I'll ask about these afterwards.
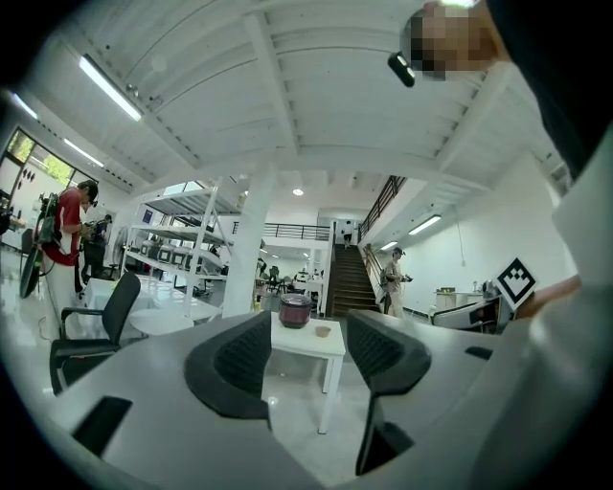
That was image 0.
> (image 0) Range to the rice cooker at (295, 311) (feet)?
3.1 feet.
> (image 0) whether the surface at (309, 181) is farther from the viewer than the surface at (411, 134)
Yes.
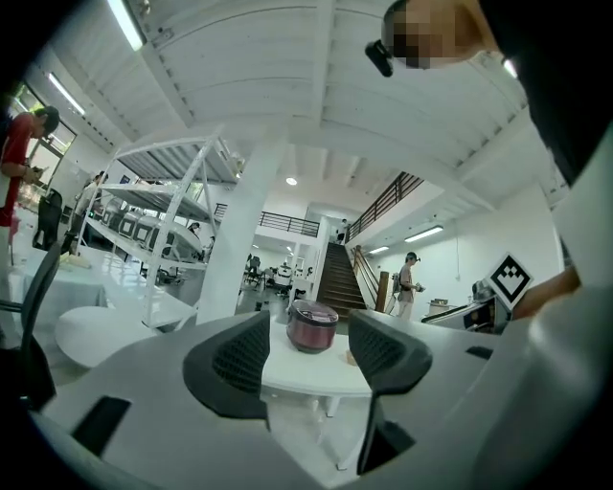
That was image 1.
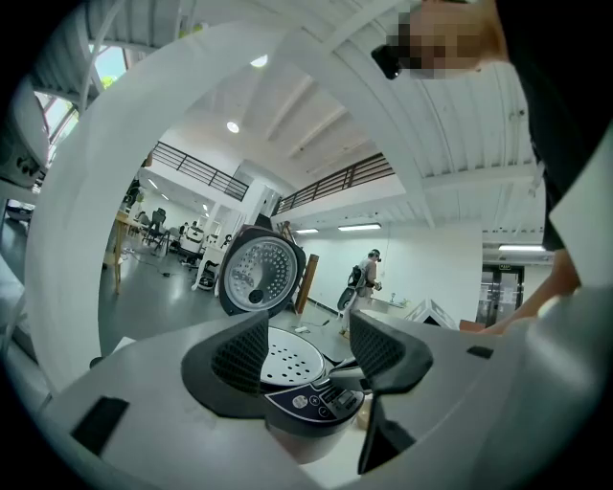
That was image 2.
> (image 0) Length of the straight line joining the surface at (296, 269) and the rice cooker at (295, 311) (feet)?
23.7 feet.
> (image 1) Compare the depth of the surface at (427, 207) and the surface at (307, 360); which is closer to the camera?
The surface at (307, 360).
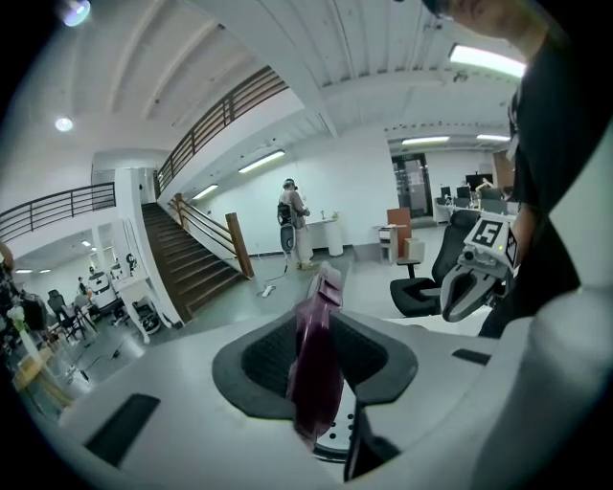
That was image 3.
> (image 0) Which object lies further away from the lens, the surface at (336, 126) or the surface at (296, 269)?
The surface at (296, 269).
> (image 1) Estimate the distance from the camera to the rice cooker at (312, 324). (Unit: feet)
2.0 feet.
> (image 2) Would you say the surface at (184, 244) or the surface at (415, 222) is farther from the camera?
The surface at (184, 244).
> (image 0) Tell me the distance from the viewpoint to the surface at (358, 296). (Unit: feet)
12.0 feet.
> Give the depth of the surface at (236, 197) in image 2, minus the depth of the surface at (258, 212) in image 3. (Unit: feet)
6.7 feet.
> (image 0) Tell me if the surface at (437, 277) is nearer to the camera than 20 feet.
Yes.
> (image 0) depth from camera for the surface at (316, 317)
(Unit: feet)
9.4 feet.
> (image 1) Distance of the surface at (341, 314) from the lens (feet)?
9.8 feet.
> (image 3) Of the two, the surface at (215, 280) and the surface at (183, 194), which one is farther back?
The surface at (183, 194).
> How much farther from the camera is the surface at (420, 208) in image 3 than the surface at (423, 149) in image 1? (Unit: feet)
9.1 feet.
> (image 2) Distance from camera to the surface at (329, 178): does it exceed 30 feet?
No.
